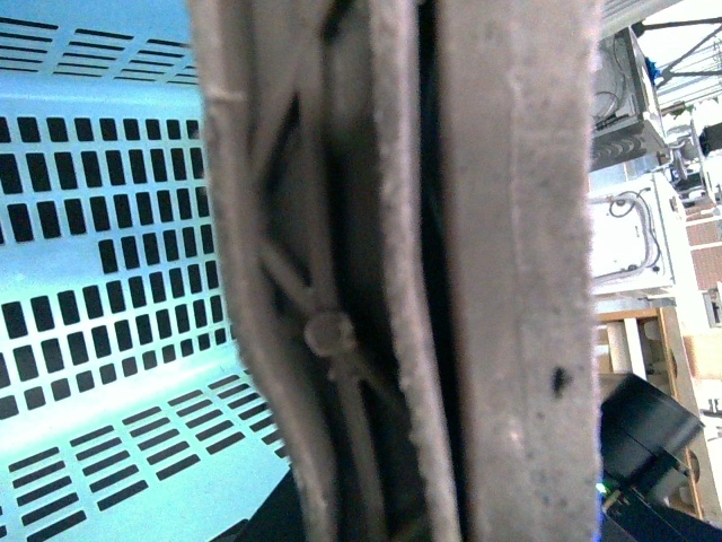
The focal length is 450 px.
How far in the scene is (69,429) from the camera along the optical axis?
28.1 cm

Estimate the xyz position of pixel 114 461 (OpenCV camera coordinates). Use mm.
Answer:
(-147, 110, 266)

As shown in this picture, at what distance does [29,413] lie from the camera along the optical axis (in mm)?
267

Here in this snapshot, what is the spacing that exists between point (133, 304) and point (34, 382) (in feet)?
0.229

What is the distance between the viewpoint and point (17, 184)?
238 mm

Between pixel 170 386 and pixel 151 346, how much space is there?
3.4 cm

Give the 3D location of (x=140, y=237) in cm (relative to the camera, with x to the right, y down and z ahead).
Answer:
(-14.2, -2.5, 29.0)

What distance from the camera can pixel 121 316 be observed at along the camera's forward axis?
0.957ft

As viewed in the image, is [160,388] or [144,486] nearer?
[144,486]

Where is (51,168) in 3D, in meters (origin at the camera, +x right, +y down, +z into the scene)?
(-0.172, -0.060, 0.247)

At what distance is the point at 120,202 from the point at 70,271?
0.164 ft

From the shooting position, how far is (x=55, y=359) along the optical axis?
0.887ft

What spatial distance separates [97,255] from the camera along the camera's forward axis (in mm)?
273

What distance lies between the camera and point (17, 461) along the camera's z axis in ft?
0.847

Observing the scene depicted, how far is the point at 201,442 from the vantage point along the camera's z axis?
0.284m

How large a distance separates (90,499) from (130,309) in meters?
0.112

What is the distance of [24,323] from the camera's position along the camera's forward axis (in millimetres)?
255

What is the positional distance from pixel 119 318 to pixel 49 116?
4.91 inches

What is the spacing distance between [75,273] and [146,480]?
0.128 metres
